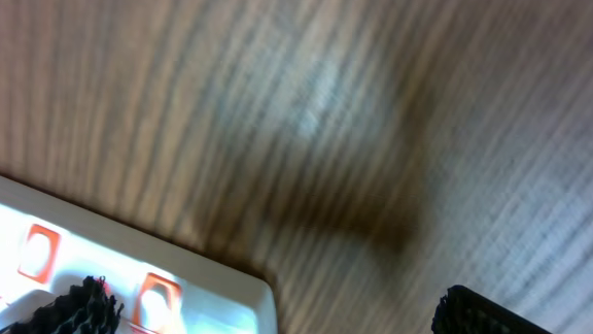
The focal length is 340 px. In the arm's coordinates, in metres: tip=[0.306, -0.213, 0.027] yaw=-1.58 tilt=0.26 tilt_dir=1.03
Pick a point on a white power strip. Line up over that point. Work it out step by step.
White power strip: pixel (35, 243)
Going straight down, the gripper lands at: (304, 242)
Gap right in the image: about -0.104 m
Gap up in the image: about -0.002 m
Image right, in the arm's axes = (cos(yaw), sin(yaw)) = (cos(-1.58), sin(-1.58)) = (-0.009, -1.000)
Image up, in the arm's axes = (-sin(yaw), cos(yaw)) = (1.000, -0.009)
Move = gap right * image right + gap up * image up = -0.104 * (-0.009, -1.000) + (-0.002) * (1.000, -0.009) = (-0.001, 0.104) m
Goal = tip + move = (0.306, -0.213) + (-0.001, 0.104) = (0.305, -0.109) m
Distance to move = sqrt((-0.001)^2 + 0.104^2) = 0.104 m
Lined up to begin with (within 0.02 m)? 0.104 >= 0.02, so no
